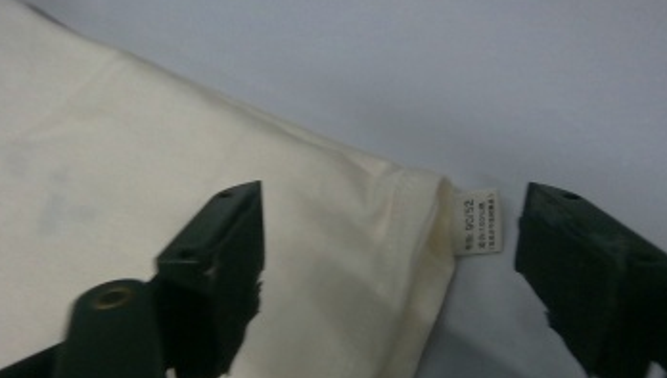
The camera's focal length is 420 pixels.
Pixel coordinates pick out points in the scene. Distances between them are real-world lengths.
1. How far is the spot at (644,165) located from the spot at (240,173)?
around 5.1in
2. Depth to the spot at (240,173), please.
around 5.7in
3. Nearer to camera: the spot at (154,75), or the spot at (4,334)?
the spot at (4,334)
